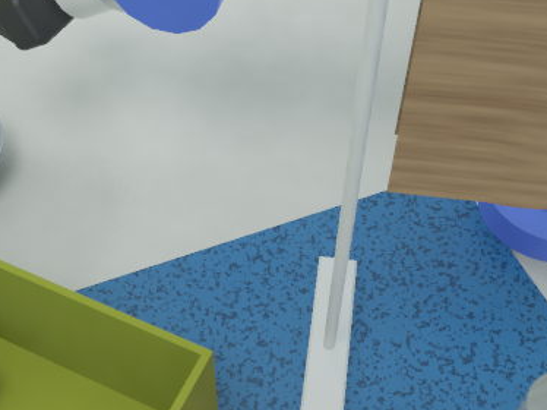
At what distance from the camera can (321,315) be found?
2.076ft

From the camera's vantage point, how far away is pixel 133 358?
1.765 ft

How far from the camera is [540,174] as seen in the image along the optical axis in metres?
0.432

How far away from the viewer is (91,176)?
731 millimetres

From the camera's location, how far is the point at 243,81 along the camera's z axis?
31.87 inches

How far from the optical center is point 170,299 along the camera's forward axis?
2.142ft

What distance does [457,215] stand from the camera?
27.95 inches

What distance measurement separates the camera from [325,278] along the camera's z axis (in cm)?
65.3

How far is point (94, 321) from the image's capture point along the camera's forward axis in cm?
52.2
